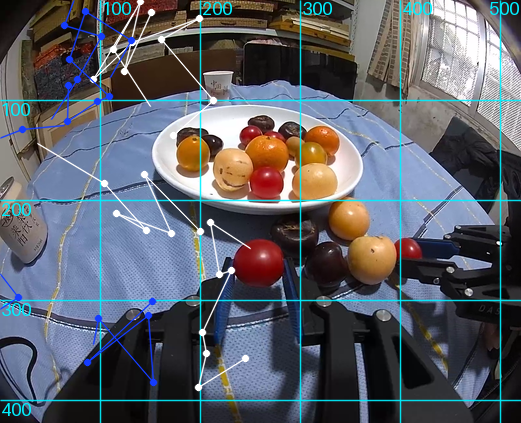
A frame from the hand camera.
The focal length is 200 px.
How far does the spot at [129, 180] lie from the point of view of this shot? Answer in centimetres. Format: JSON {"value_cm": 21}
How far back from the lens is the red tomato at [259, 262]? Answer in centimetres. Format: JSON {"value_cm": 11}
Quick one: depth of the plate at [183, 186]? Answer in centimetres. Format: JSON {"value_cm": 15}
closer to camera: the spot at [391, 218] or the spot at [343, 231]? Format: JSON {"value": "spot at [343, 231]"}
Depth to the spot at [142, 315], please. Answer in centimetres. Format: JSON {"value_cm": 6}
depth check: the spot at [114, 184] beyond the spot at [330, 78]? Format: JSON {"value": false}
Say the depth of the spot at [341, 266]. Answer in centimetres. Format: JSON {"value_cm": 13}
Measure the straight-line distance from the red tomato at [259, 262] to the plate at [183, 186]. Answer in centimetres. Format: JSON {"value_cm": 9}
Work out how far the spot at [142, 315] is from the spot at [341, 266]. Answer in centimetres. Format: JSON {"value_cm": 12}
